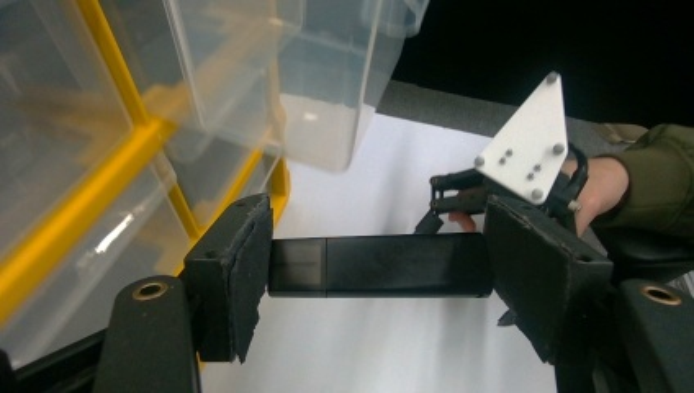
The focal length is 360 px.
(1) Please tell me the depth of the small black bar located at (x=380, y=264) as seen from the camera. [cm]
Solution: 9
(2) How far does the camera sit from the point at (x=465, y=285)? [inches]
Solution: 3
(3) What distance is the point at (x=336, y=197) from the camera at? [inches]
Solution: 17
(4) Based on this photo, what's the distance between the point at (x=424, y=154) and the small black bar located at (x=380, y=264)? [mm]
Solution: 407
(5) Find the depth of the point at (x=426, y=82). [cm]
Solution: 142
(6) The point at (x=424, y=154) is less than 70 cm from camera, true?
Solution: Yes
